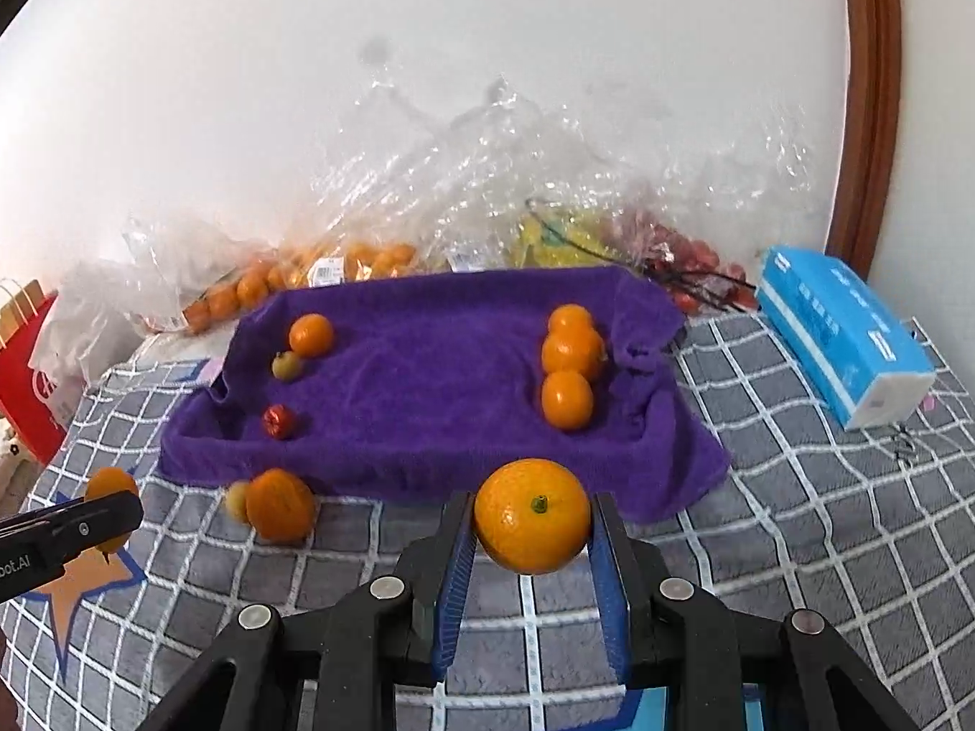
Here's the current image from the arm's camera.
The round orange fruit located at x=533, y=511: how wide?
about 2.8 cm

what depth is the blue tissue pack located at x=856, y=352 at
about 23.2 cm

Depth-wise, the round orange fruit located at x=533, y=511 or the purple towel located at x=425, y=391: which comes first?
the round orange fruit

